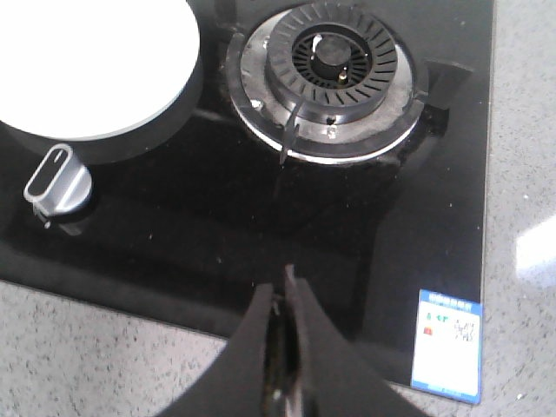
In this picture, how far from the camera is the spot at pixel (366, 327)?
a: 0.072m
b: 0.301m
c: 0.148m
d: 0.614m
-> b
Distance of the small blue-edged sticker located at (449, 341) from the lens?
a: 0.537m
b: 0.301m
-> b
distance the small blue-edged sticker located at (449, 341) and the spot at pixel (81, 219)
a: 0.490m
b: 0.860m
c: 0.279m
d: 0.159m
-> c
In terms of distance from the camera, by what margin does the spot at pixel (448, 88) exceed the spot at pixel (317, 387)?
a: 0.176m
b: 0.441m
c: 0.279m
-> c
